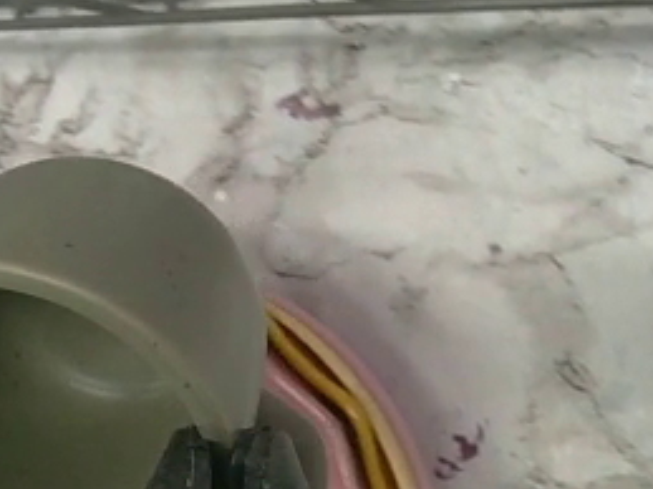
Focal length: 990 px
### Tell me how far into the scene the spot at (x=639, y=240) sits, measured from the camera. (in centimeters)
30.5cm.

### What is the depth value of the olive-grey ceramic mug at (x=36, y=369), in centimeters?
17.9cm.

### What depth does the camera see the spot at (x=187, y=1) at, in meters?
0.385m.

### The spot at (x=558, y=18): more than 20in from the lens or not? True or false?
False.

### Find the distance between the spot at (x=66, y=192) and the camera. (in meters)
0.147m.

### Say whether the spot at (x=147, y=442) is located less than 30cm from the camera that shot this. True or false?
True.

